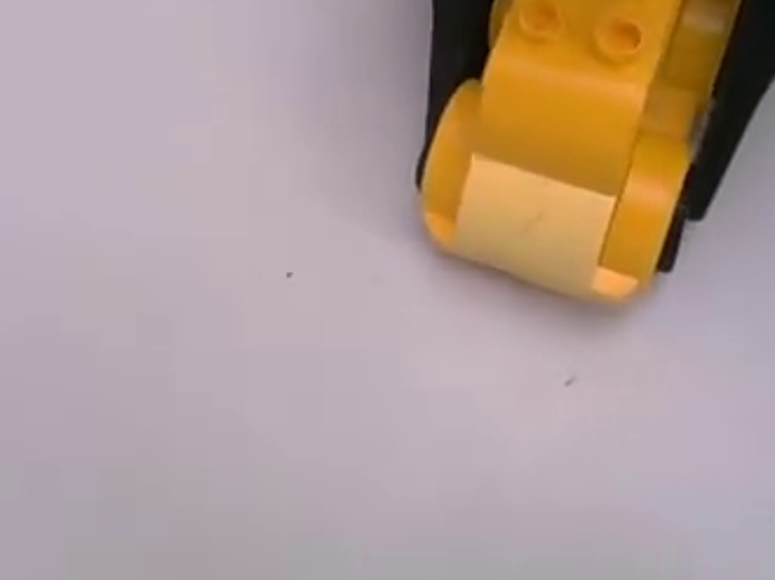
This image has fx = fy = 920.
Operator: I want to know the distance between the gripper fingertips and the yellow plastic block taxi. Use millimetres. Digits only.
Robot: 114
